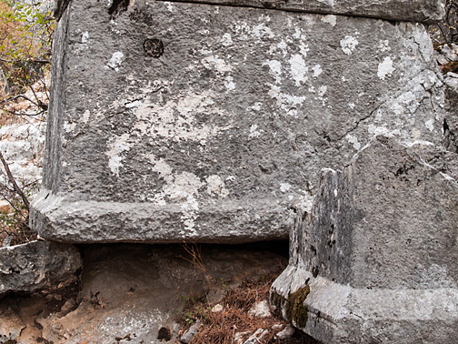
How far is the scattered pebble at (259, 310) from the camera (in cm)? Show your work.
Edge pixels: (247, 312), (270, 312)
Real span ≈ 10.7 cm
Span in the image = 270 - 247 = 23 px
Focal length ≈ 590 px
Distance = focal length × real span / span in the image = 590 × 10.7 / 23 = 274.5 cm
